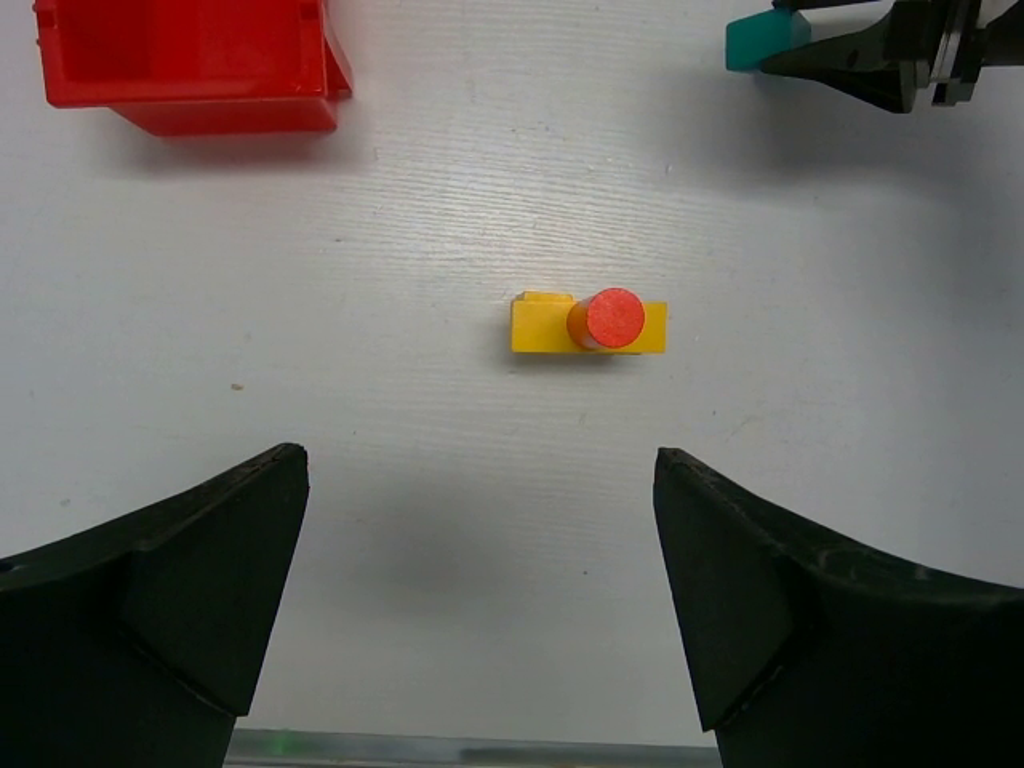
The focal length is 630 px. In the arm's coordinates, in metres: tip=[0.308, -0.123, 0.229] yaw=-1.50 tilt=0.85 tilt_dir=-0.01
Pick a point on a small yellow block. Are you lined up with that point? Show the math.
Small yellow block: at (538, 312)
Spot straight below the gripper: (459, 404)
Error right in the image ≈ 0.035 m
Error up in the image ≈ 0.048 m
Image right, in the arm's axes = (cos(yaw), sin(yaw)) = (cos(-1.50), sin(-1.50)) = (0.071, -0.997)
Image up, in the arm's axes = (-sin(yaw), cos(yaw)) = (0.997, 0.071)
Move = error right × image right + error up × image up = 0.035 × (0.071, -0.997) + 0.048 × (0.997, 0.071) = (0.050, -0.031) m
Target = tip + move = (0.308, -0.123) + (0.050, -0.031) = (0.358, -0.154) m
Length of the move = √(0.050² + (-0.031)²) = 0.059 m
Lined up (within 0.02 m)? 0.059 ≥ 0.02, so no
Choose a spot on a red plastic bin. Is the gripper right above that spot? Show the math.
Red plastic bin: at (186, 68)
Spot straight below the gripper: (459, 404)
Error right in the image ≈ -0.149 m
Error up in the image ≈ 0.185 m
Image right, in the arm's axes = (cos(yaw), sin(yaw)) = (cos(-1.50), sin(-1.50)) = (0.071, -0.997)
Image up, in the arm's axes = (-sin(yaw), cos(yaw)) = (0.997, 0.071)
Move = error right × image right + error up × image up = -0.149 × (0.071, -0.997) + 0.185 × (0.997, 0.071) = (0.174, 0.162) m
Target = tip + move = (0.308, -0.123) + (0.174, 0.162) = (0.482, 0.039) m
Length of the move = √(0.174² + 0.162²) = 0.238 m
Lined up (within 0.02 m)? 0.238 ≥ 0.02, so no
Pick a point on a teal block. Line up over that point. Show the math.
Teal block: at (770, 32)
Spot straight below the gripper: (459, 404)
Error right in the image ≈ 0.168 m
Error up in the image ≈ 0.204 m
Image right, in the arm's axes = (cos(yaw), sin(yaw)) = (cos(-1.50), sin(-1.50)) = (0.071, -0.997)
Image up, in the arm's axes = (-sin(yaw), cos(yaw)) = (0.997, 0.071)
Move = error right × image right + error up × image up = 0.168 × (0.071, -0.997) + 0.204 × (0.997, 0.071) = (0.215, -0.153) m
Target = tip + move = (0.308, -0.123) + (0.215, -0.153) = (0.523, -0.276) m
Length of the move = √(0.215² + (-0.153)²) = 0.264 m
Lined up before moving (within 0.02 m)? 0.264 ≥ 0.02, so no
